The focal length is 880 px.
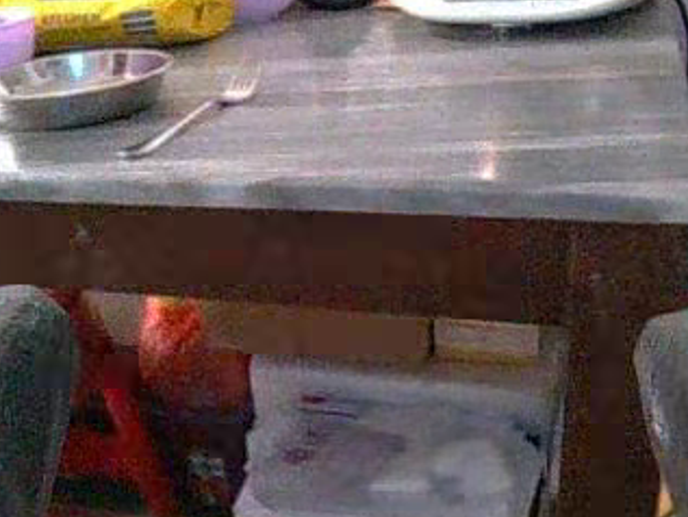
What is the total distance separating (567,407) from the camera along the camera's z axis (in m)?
0.538

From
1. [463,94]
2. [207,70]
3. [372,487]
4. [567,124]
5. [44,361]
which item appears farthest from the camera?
[372,487]

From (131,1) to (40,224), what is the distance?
14.73 inches

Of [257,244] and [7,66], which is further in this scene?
[7,66]

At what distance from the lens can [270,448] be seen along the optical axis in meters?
1.043

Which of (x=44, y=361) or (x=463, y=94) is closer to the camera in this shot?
(x=44, y=361)

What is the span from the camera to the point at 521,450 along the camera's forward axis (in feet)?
3.194

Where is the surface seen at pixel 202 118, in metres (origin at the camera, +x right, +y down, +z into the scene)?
(-0.102, -0.100, 0.635)

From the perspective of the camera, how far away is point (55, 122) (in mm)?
631

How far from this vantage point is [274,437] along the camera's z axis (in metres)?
1.058

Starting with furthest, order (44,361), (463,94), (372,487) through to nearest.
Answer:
(372,487) > (463,94) > (44,361)

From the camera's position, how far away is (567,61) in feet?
2.325

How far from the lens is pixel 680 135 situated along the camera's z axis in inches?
20.36

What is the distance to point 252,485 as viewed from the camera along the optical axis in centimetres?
98.2

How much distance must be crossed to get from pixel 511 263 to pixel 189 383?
0.834 m

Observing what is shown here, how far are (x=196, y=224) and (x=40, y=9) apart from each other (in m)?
0.465

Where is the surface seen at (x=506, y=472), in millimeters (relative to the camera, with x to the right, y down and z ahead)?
(174, 230, 938)

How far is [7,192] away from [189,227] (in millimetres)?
125

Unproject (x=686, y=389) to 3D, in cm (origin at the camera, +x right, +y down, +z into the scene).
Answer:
(3.6, 1.4, 9.2)

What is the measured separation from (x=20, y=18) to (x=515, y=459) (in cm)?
66.0

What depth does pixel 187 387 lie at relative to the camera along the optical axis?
1247 millimetres

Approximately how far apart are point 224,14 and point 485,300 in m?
0.541

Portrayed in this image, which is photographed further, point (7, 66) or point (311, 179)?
point (7, 66)
